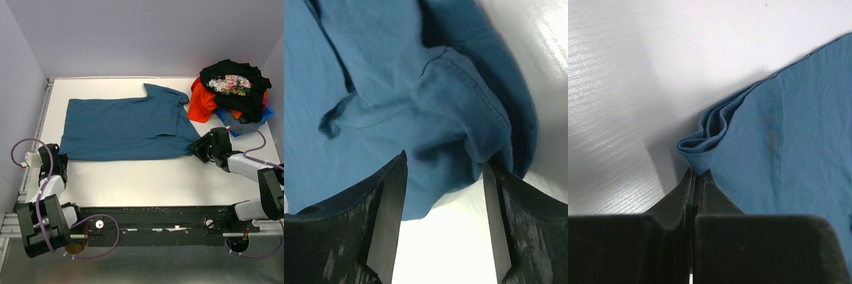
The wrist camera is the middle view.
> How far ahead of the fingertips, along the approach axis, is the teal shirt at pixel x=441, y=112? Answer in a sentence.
Only counting the approach direction, the teal shirt at pixel x=441, y=112 is forward of the fingertip plane by 0.7 in.
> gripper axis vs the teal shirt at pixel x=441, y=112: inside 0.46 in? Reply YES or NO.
NO
